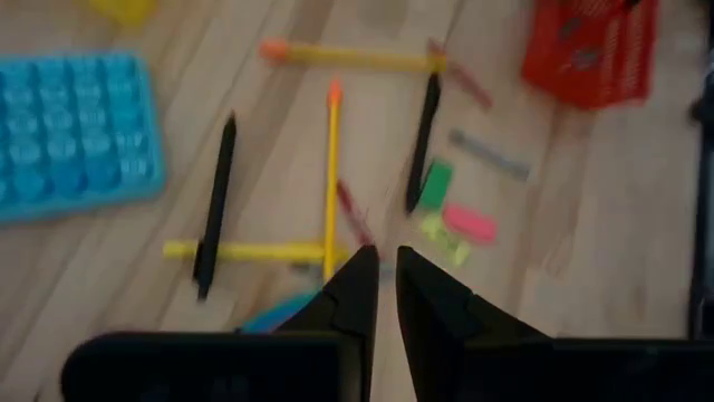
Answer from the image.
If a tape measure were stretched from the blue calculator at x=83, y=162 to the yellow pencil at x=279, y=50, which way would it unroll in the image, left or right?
right
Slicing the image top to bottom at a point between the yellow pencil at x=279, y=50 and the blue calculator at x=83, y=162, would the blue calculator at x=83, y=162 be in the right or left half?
left
